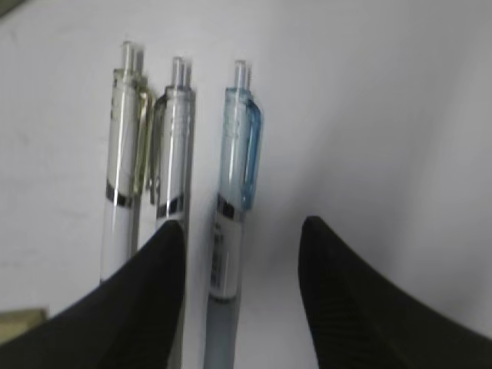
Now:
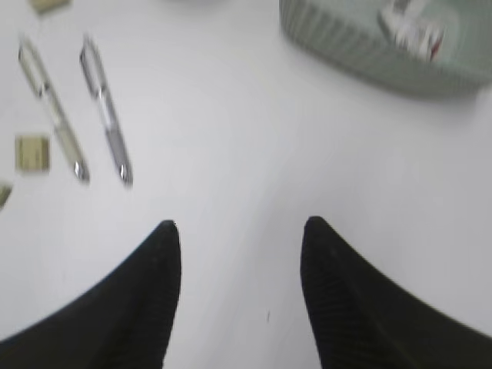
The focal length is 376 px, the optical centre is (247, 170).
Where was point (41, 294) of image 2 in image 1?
out of view
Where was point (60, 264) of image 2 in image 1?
out of view
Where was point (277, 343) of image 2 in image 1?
out of view
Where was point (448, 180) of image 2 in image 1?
out of view
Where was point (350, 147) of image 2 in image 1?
out of view
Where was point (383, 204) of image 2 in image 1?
out of view
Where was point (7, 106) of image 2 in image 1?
out of view
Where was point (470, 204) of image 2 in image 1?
out of view
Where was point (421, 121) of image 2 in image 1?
out of view
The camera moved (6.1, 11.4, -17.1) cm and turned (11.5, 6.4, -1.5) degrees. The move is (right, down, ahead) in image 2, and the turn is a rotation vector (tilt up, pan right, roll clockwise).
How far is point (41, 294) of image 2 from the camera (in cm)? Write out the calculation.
In image 1: out of view, so can't triangulate
Depth ≈ 30.4 cm
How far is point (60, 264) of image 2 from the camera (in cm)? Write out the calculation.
In image 1: out of view, so can't triangulate
Depth ≈ 30.7 cm
